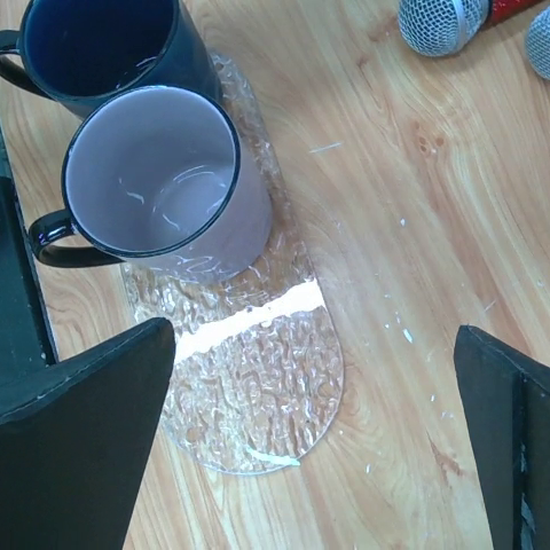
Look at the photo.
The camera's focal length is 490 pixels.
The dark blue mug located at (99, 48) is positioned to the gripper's left.
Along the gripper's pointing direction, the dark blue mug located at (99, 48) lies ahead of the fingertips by 21 cm.
